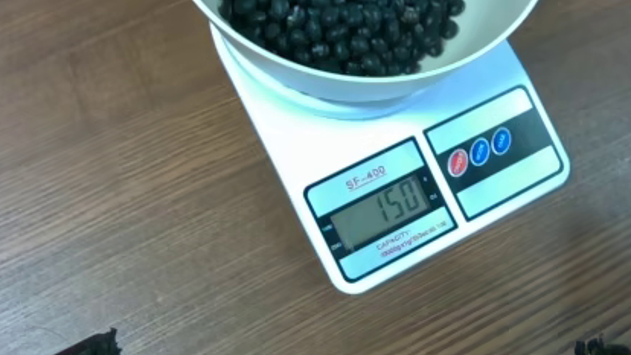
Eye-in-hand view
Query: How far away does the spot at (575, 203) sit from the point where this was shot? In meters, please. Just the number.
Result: 0.28
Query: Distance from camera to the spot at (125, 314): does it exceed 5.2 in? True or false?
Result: true
